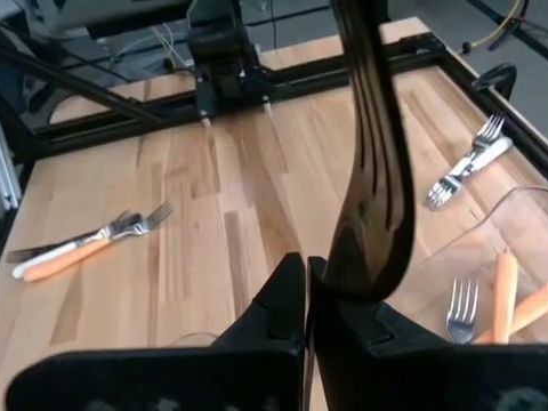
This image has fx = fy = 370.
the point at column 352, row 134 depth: 56 cm
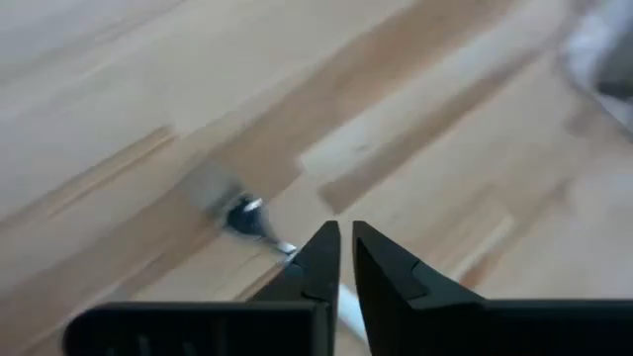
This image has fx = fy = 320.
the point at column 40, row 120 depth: 16 cm
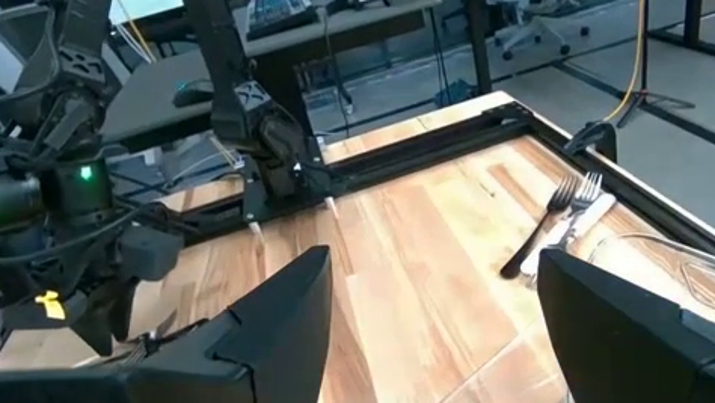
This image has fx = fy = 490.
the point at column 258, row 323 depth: 7 cm
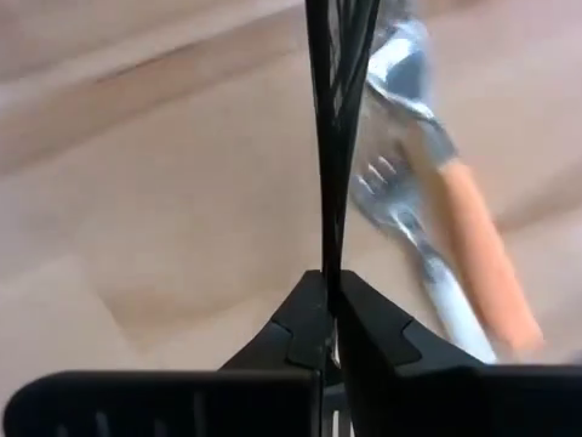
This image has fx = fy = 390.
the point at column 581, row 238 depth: 19 cm
